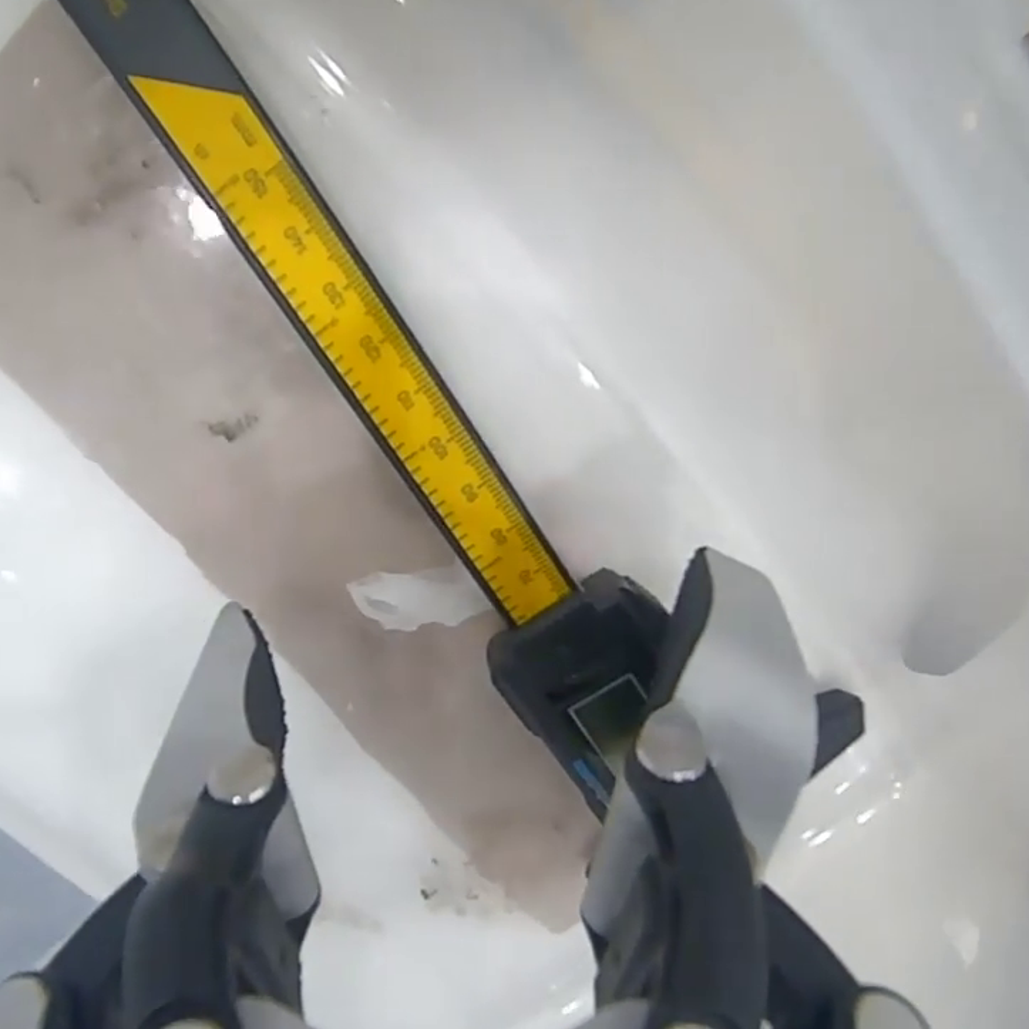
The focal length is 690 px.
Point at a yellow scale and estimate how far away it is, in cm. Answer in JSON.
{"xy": [249, 177], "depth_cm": 10.4}
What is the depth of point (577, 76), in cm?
10.5
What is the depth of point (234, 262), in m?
0.11
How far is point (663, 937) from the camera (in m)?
0.07
